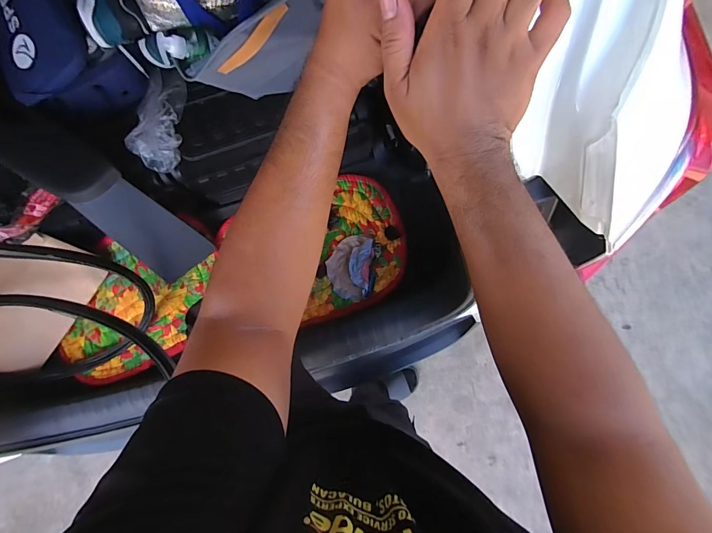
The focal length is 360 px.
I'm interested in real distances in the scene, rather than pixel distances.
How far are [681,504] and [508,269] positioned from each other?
0.583ft

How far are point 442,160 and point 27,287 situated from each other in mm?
1098

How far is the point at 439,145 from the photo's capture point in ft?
0.903

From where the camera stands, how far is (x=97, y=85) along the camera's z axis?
2.588 feet

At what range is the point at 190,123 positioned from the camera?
2.675 feet

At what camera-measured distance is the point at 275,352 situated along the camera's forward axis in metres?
0.318

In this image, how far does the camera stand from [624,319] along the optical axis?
1.536 meters

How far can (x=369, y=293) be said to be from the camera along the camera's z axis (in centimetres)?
88.4

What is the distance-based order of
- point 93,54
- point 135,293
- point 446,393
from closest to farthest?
1. point 93,54
2. point 135,293
3. point 446,393

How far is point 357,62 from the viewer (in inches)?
10.75

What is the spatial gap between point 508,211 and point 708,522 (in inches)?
8.98

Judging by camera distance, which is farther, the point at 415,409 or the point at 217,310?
the point at 415,409

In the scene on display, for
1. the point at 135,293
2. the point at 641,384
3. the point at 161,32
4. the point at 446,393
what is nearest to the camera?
the point at 641,384

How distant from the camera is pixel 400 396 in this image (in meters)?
1.448

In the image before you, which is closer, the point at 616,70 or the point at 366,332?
the point at 616,70

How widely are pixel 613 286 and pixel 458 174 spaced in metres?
1.613

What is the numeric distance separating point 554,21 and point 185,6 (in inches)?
23.95

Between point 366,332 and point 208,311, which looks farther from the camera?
point 366,332

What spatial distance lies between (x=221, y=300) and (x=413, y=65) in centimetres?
23.4

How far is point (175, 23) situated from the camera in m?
0.649

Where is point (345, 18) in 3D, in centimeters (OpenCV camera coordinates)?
(-0.7, -18.0, 26.2)

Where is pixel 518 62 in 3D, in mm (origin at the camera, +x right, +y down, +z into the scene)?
(110, -138, 245)

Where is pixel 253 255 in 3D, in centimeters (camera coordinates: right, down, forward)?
(-8.5, -0.9, 29.7)
